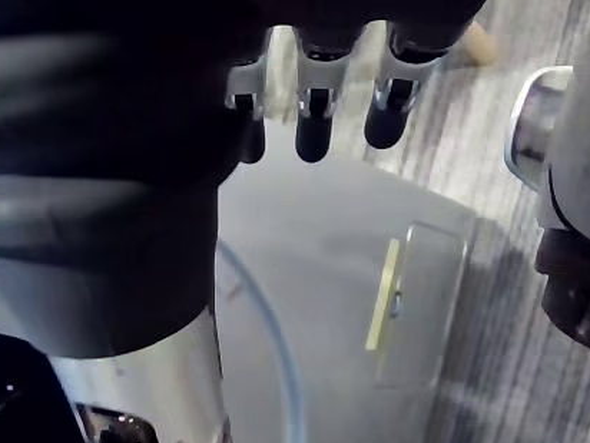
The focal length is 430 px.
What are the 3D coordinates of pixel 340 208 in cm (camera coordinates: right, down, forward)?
(3.4, -1.0, 33.6)

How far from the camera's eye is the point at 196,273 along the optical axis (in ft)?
0.244

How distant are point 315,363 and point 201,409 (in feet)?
0.785

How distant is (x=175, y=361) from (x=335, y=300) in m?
0.253

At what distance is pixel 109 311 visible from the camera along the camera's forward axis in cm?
6.4

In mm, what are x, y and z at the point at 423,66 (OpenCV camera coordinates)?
(37, -45, 134)

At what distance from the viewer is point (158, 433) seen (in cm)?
7.6

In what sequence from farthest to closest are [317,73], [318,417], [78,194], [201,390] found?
[318,417]
[317,73]
[201,390]
[78,194]

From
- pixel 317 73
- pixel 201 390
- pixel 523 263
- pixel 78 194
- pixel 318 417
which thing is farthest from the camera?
pixel 523 263

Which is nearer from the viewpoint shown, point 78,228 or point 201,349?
point 78,228

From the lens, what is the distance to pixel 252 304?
0.272 m

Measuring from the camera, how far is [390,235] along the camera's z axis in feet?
1.233

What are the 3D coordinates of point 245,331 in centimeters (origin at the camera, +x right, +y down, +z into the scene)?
(-3.2, 7.0, 26.9)

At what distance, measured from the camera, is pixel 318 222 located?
318 millimetres

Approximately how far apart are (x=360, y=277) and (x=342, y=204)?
0.059 meters

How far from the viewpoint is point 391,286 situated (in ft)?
1.222

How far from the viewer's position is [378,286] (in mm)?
359

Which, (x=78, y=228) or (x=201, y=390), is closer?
(x=78, y=228)

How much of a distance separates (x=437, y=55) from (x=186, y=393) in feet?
0.366

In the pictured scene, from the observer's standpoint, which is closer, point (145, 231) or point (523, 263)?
point (145, 231)

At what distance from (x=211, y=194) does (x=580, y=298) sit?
0.174 m

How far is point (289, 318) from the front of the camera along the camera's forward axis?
0.960 feet

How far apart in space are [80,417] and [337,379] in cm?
28.1
